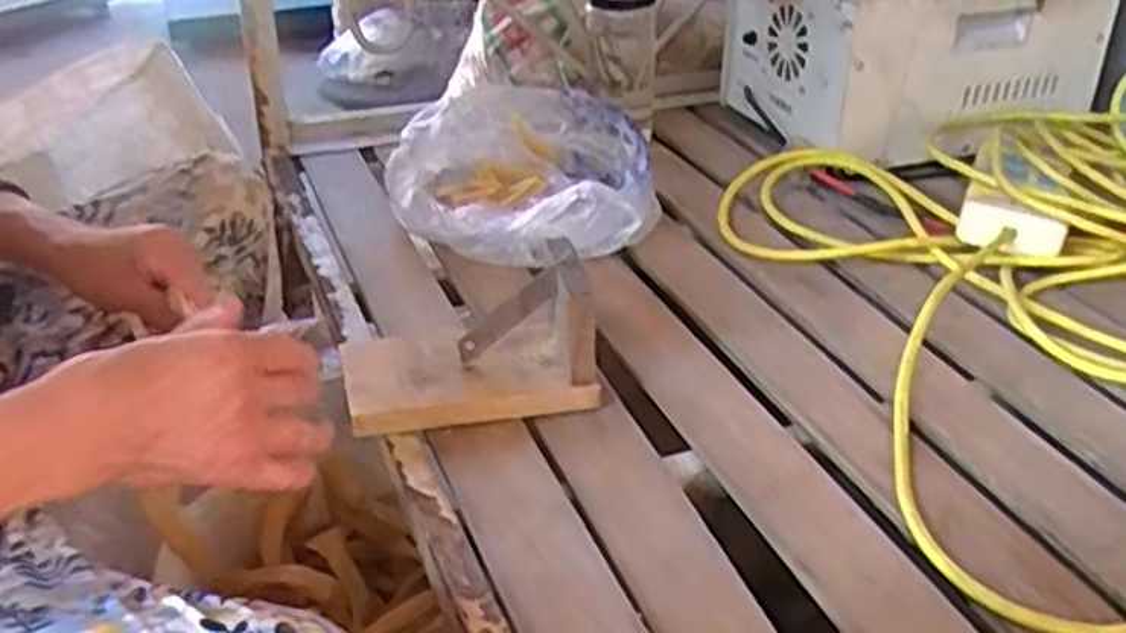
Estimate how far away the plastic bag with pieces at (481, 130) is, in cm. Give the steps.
Opposite edges: (384, 176), (653, 176)
True size ~ 24.2 cm
Size in the image = 653 - 384 = 269 px
Focal length ~ 1040 px
Depth = focal length * true size / size in the image = 1040 * 24.2 / 269 = 93.6 cm
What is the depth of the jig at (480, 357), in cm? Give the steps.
Opposite edges: (340, 358), (595, 322)
True size ~ 16.7 cm
Size in the image = sqrt((595 - 340)**2 + (358 - 322)**2) = 258 px
Depth = focal length * true size / size in the image = 1040 * 16.7 / 258 = 67.3 cm
